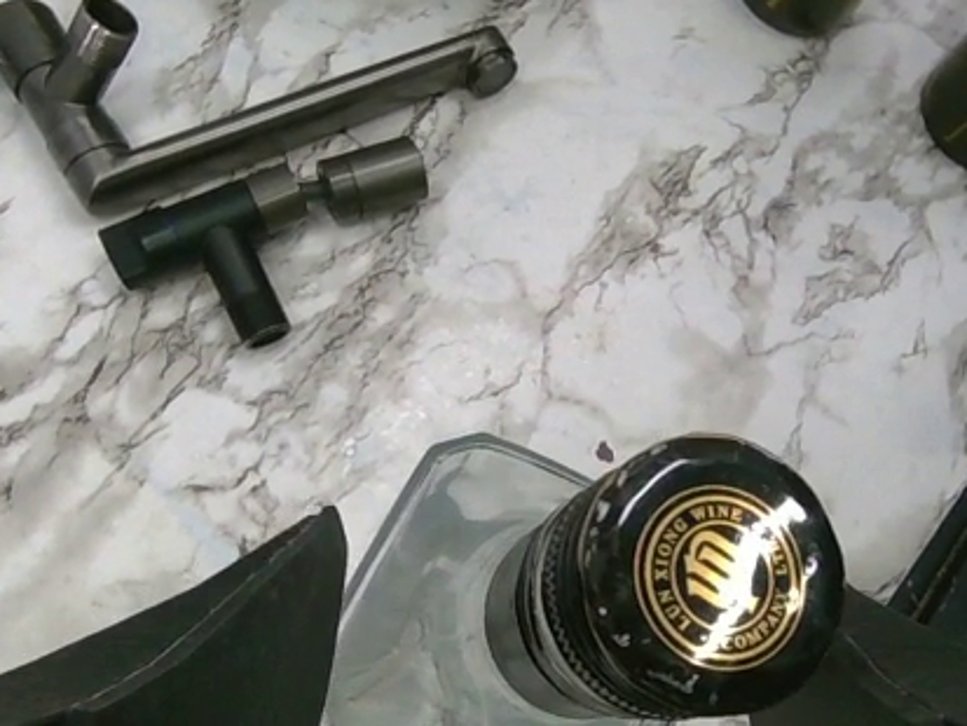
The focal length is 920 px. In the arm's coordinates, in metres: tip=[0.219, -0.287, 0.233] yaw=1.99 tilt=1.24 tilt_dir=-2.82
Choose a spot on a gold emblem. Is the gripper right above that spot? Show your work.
Gold emblem: pixel (717, 553)
Going straight down, the gripper lands at: (535, 539)
Error right in the picture ≈ 0.004 m
Error up in the picture ≈ -0.015 m
Picture right, in the arm's axes = (cos(yaw), sin(yaw)) = (cos(1.99), sin(1.99)) = (-0.407, 0.913)
Picture up, in the arm's axes = (-sin(yaw), cos(yaw)) = (-0.913, -0.407)
Move = error right · picture right + error up · picture up = 0.004 · (-0.407, 0.913) + (-0.015) · (-0.913, -0.407) = (0.012, 0.010) m
Goal = tip + move = (0.219, -0.287) + (0.012, 0.010) = (0.231, -0.277) m
Length of the move = √(0.012² + 0.010²) = 0.016 m
Lined up (within 0.02 m)? 0.016 < 0.02, so yes
